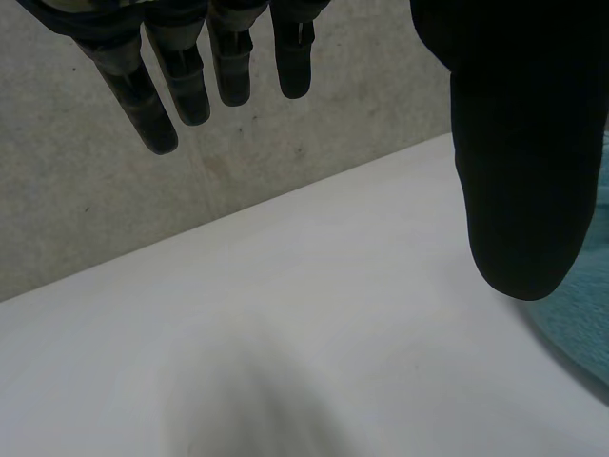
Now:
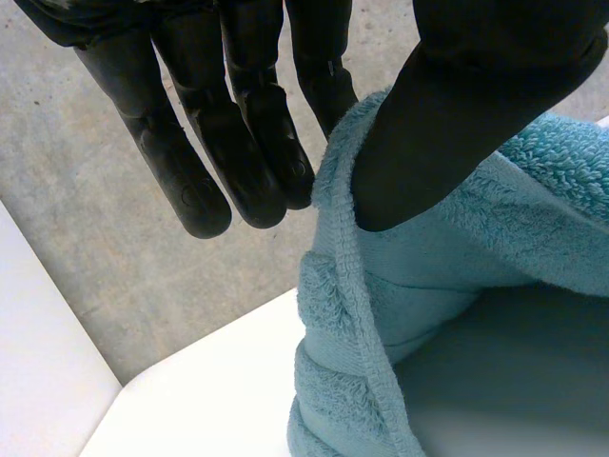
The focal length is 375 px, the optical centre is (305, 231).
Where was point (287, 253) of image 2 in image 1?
[100, 228]
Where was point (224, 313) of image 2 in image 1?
[18, 283]
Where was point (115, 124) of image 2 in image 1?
out of view
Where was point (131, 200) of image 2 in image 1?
out of view
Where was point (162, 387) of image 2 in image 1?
out of view
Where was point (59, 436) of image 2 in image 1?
out of view
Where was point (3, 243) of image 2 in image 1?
out of view
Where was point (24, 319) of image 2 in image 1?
out of view
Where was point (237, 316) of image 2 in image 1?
[34, 287]
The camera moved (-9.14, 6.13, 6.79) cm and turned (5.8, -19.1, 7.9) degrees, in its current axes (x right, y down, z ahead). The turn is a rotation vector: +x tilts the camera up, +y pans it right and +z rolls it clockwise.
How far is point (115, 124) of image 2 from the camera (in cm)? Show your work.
Match in image 1: out of view, so can't triangulate
Estimated depth ≈ 61.0 cm
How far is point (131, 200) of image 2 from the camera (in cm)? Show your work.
Match in image 1: out of view, so can't triangulate
Estimated depth ≈ 62.6 cm
